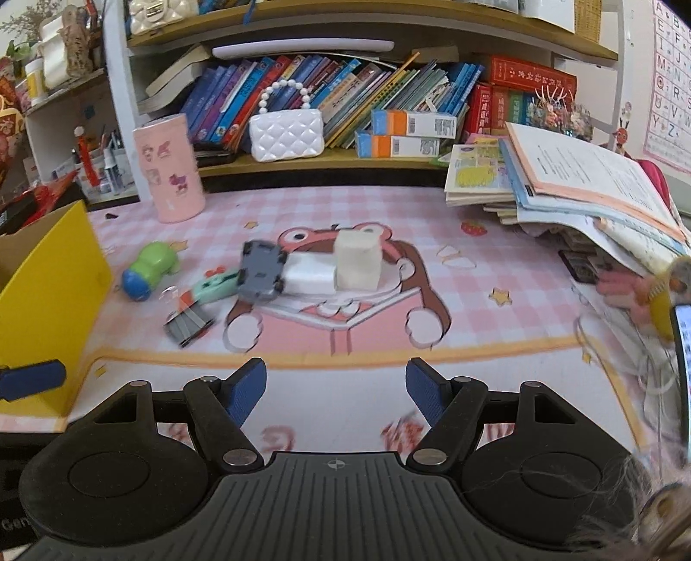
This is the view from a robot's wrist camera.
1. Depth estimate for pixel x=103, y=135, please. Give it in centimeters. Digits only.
62.0
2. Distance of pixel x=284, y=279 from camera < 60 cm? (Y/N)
Y
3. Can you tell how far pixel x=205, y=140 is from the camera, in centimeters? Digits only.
55.4
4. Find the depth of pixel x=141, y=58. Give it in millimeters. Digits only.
412
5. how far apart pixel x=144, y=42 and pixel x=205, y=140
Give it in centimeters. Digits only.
24.8
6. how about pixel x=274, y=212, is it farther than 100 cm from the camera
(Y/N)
N
